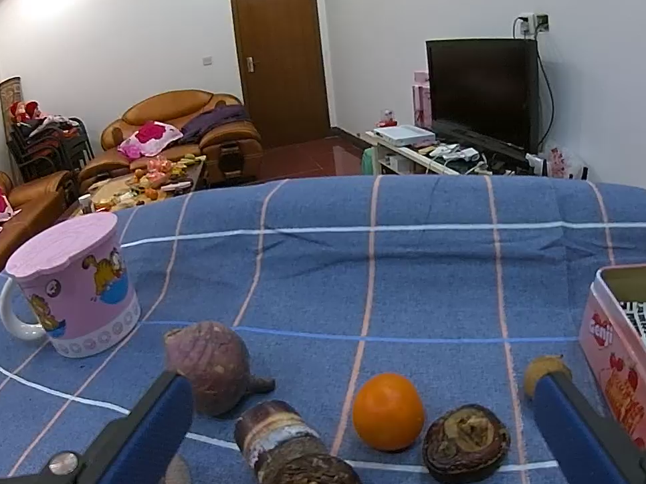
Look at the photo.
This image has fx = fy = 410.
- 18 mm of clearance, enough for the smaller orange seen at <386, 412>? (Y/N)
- N.
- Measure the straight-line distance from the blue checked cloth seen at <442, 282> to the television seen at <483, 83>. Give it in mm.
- Estimated: 1579 mm.
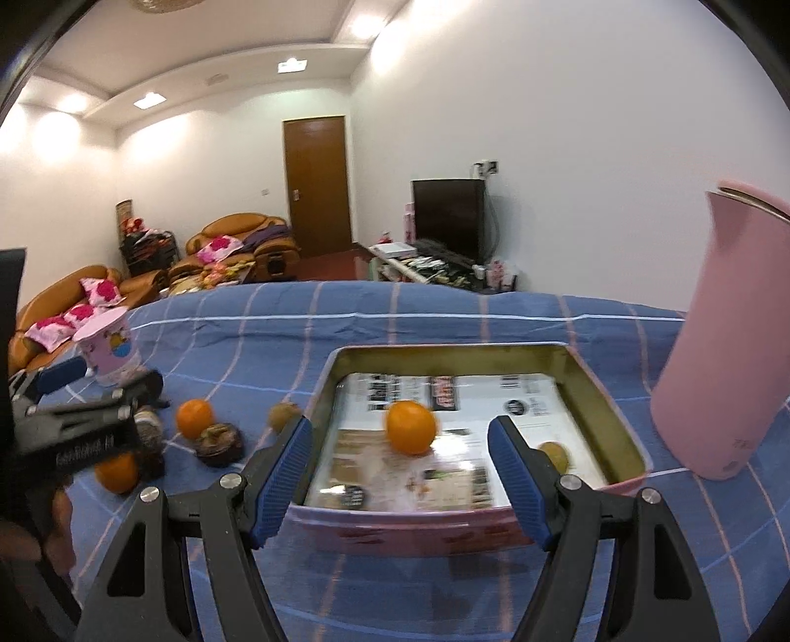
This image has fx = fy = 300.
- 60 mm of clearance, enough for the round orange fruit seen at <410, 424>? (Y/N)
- Y.
